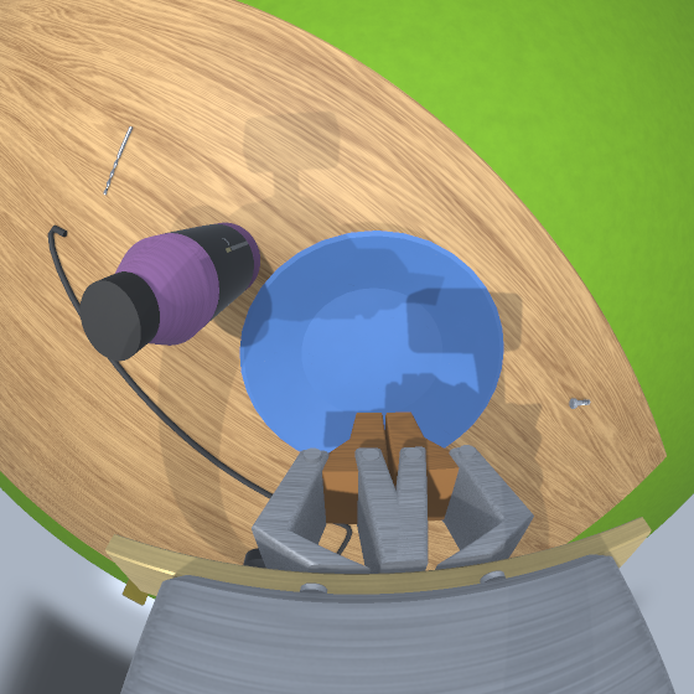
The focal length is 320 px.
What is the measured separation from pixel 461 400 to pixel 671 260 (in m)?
1.710

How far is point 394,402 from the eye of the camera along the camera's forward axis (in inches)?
9.32

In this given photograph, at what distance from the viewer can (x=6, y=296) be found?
204 mm

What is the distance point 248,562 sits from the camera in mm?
326

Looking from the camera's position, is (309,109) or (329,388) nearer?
(309,109)

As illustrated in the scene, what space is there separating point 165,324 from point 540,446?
12.50 inches

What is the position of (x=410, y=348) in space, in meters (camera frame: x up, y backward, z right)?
(-0.001, -0.218, 0.044)

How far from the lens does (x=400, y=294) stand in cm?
20.3

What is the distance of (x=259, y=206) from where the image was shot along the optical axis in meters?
0.184

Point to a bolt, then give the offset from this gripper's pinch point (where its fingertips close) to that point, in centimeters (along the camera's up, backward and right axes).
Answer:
(575, 402), offset (-1.7, -12.6, 19.0)

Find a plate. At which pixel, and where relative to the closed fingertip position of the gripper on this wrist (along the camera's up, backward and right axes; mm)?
(371, 340), offset (37, -109, 4)

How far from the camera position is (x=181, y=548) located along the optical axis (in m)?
0.358

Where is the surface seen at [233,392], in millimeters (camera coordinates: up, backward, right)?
(-35, -241, -89)

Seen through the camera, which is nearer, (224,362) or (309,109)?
(309,109)

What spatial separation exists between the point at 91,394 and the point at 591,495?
59.5 cm

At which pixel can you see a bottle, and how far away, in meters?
[169,288], 0.107 meters

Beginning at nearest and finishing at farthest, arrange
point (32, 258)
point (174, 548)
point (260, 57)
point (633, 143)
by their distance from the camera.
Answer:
point (260, 57)
point (32, 258)
point (174, 548)
point (633, 143)

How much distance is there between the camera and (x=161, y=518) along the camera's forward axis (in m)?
0.327

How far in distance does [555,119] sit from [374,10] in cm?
73.6

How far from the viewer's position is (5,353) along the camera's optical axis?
0.233m
